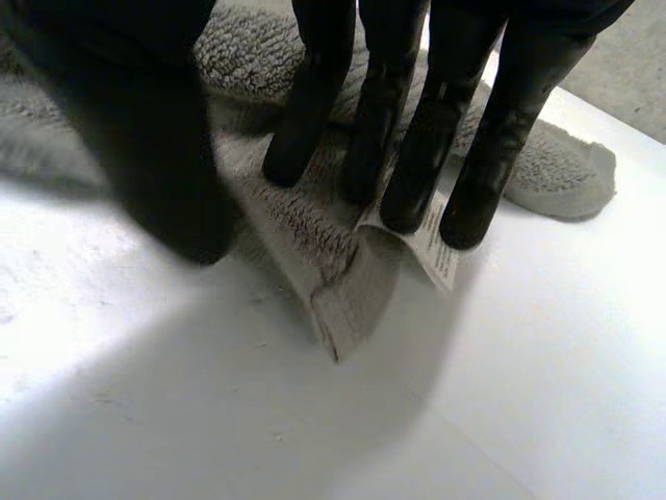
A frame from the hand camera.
As far as I can tell, the spot at pixel (659,147) is 464 mm from the camera.
The camera is separated from the spot at pixel (659,106) by 474 mm.
From the lens, the spot at pixel (610,67) is about 482 mm away.
The picture puts the spot at pixel (593,88) at a depth of 499 mm.
The spot at pixel (659,106) and the spot at pixel (593,88) sit about 72 mm from each other.
In camera coordinates, the spot at pixel (649,88) has a depth of 472 mm.
The estimated depth of the spot at pixel (635,166) from the camera is 409 mm.
